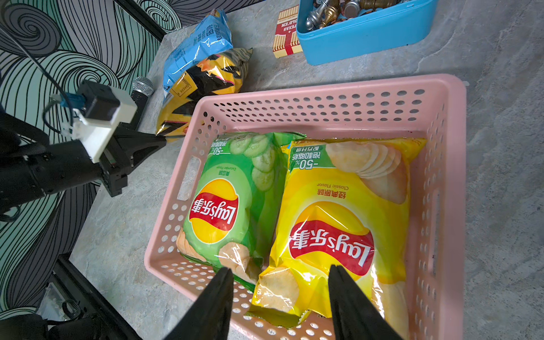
Are your fingers closer to the green bag located at <232, 199> or the yellow bag located at <347, 212>? The yellow bag.
left or right for the basket located at <340, 91> Right.
Which way in the onboard image, up or down, gets the tool pointing at the basket located at <340, 91>? Up.
Would the basket located at <340, 91> remain out ahead of the end effector after it moves 10 inches forward? No.
